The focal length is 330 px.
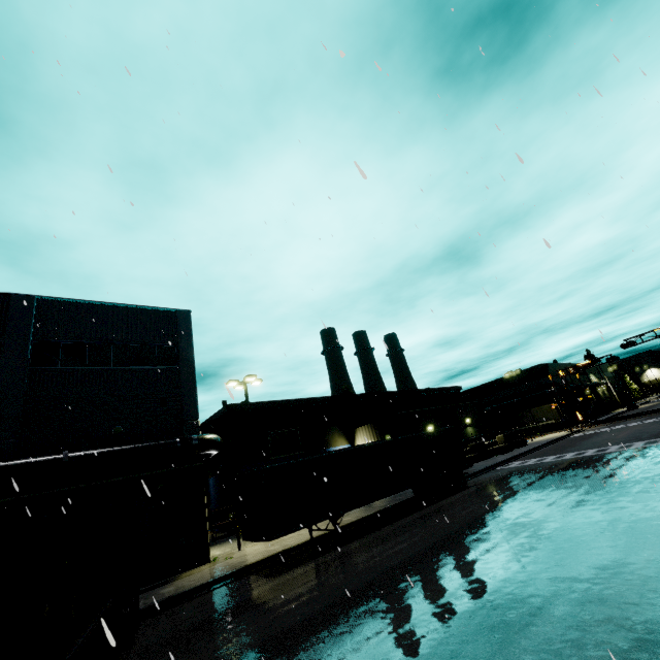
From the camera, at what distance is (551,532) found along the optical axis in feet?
33.1

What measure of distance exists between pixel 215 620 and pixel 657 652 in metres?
10.4

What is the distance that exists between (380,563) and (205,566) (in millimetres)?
10240

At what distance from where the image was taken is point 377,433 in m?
36.0

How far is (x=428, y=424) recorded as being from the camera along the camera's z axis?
3616 centimetres

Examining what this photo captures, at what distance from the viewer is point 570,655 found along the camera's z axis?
4.92 metres

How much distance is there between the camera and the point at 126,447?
637 inches

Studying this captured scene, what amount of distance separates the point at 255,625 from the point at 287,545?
27.9ft

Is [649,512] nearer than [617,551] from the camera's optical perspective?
No

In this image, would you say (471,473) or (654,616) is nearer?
(654,616)

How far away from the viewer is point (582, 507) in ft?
38.4

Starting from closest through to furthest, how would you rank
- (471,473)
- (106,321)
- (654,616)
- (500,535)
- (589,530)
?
(654,616) < (589,530) < (500,535) < (106,321) < (471,473)

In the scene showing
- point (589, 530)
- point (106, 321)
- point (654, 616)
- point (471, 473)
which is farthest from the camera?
point (471, 473)

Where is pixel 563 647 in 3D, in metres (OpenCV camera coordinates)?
(3.63, 4.92, 5.12)

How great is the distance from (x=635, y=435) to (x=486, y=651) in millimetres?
30695

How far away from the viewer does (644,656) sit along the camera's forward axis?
4562mm

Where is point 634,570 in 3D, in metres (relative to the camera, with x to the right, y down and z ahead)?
(6.26, 4.95, 6.78)

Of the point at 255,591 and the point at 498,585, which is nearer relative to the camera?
the point at 498,585

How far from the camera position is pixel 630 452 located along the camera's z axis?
65.6ft

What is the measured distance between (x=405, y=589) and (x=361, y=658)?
295cm

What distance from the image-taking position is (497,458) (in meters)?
33.2

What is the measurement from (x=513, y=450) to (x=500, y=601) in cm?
3569

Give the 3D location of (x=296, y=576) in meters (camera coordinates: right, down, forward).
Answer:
(-1.22, 9.02, 12.05)
